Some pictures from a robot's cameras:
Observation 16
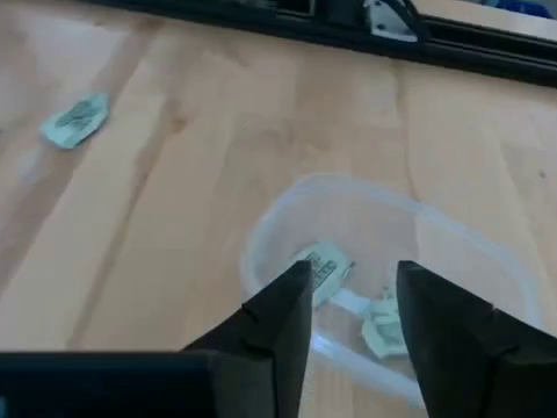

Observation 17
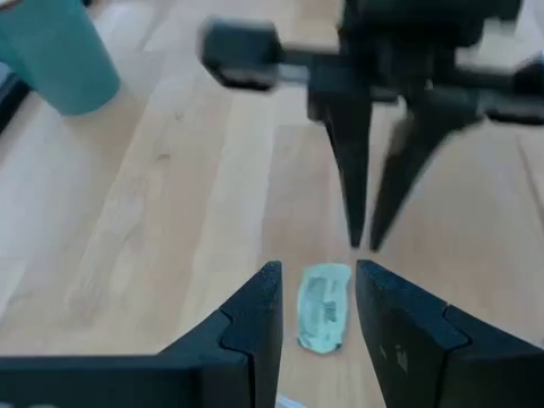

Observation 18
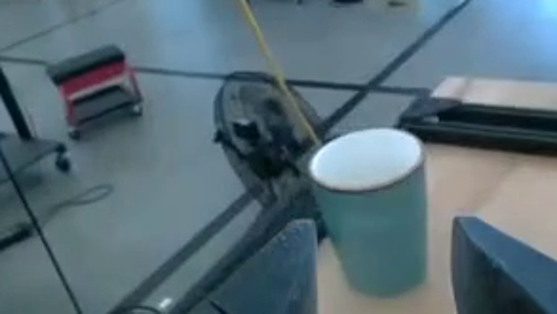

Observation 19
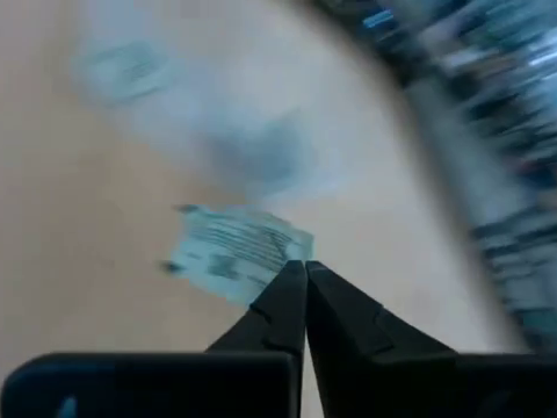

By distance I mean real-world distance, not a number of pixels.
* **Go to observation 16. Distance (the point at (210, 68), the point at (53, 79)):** 12.5 cm
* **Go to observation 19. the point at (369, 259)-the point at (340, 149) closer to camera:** the point at (369, 259)
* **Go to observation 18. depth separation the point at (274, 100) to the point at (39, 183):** 102.1 cm
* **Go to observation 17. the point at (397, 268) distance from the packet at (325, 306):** 5.2 cm
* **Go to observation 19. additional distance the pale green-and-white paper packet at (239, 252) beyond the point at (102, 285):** 4.9 cm
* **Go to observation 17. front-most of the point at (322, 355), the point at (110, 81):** the point at (322, 355)
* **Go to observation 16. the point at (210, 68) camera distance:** 35.1 cm
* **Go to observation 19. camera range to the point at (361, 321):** 6.9 cm
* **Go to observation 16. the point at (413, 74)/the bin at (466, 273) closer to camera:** the bin at (466, 273)
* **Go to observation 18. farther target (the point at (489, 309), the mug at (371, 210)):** the mug at (371, 210)
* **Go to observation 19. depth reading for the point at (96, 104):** 16.7 cm
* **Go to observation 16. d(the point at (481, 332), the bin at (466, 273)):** 20.1 cm
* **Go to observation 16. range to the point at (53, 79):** 32.0 cm
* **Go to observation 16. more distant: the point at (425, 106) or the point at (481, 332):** the point at (425, 106)
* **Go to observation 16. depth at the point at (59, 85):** 31.7 cm
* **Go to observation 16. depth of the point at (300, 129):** 31.0 cm
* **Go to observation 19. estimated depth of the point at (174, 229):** 16.3 cm
